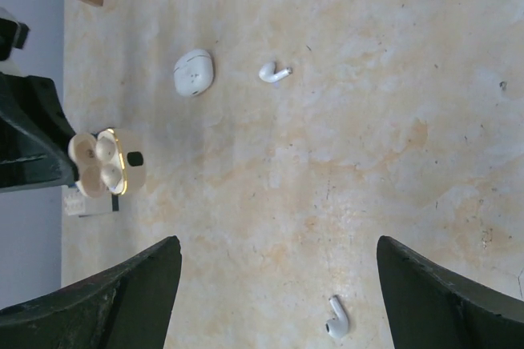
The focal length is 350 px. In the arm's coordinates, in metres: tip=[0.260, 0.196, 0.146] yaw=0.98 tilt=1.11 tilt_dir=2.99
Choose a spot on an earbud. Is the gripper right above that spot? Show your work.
Earbud: pixel (339, 323)
Where the gripper would land: (399, 233)
Error right in the picture ~ -0.051 m
Error up in the picture ~ -0.074 m
Picture right, in the arm's axes = (cos(yaw), sin(yaw)) = (cos(0.98), sin(0.98)) = (0.557, 0.830)
Picture up, in the arm's axes = (-sin(yaw), cos(yaw)) = (-0.830, 0.557)
Move = error right * picture right + error up * picture up = -0.051 * (0.557, 0.830) + (-0.074) * (-0.830, 0.557) = (0.033, -0.084) m
Goal = tip + move = (0.260, 0.196) + (0.033, -0.084) = (0.293, 0.112) m
Length of the move = sqrt(0.033**2 + (-0.084)**2) = 0.090 m
Lined up (within 0.02 m)? 0.090 >= 0.02, so no
